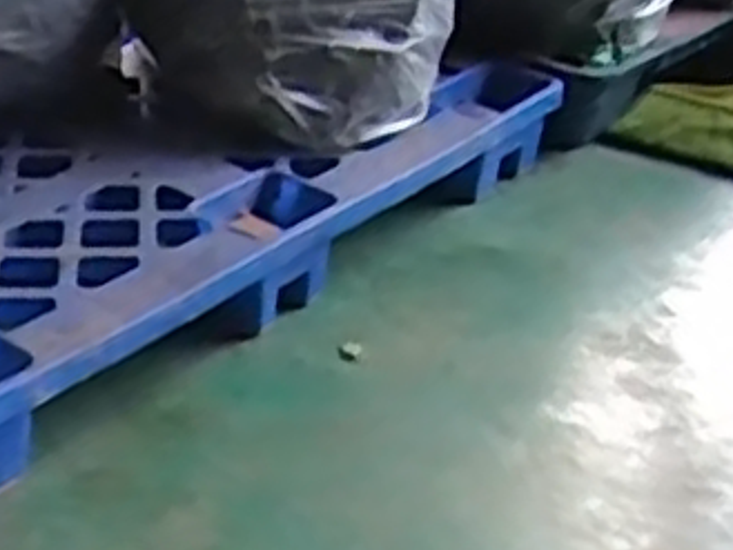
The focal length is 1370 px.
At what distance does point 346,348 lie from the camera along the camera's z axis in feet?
5.329

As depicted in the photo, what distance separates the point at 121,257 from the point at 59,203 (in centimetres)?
15.1

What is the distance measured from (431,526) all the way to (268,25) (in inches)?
25.97

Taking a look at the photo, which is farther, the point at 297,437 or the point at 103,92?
the point at 103,92

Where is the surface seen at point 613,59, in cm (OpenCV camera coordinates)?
(37.8, -33.1, 208.4)

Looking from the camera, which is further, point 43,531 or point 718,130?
point 718,130

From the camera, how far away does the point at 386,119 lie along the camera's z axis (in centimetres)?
176.1

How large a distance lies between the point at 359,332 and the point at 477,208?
1.048 feet

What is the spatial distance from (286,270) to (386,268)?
0.778 feet

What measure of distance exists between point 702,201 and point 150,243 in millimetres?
899

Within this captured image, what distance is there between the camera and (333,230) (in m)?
1.643

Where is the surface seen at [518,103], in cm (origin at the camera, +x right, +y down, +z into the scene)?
(22.3, -25.2, 200.8)

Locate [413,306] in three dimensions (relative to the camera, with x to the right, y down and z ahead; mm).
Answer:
(60, 39, 1750)

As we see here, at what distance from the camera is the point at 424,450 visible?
1.453 metres

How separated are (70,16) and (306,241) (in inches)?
16.20

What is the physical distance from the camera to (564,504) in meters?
1.433

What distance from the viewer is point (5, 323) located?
1.353m

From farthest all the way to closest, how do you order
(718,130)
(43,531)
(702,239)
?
(718,130) > (702,239) > (43,531)

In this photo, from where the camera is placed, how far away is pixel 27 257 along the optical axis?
58.32 inches

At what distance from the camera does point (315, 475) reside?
4.654 ft

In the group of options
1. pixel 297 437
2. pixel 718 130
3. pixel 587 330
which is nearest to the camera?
pixel 297 437

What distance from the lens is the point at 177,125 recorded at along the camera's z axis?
1.819 m
